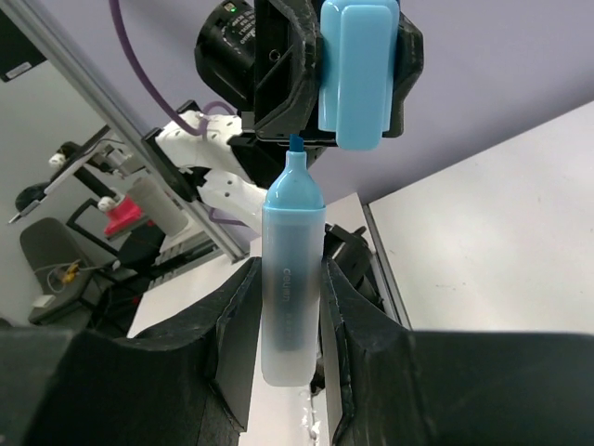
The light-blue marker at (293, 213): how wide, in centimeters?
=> approximately 2.2 cm
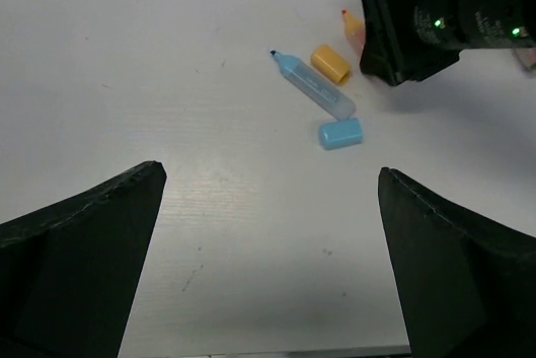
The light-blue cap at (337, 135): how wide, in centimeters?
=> approximately 2.7 cm
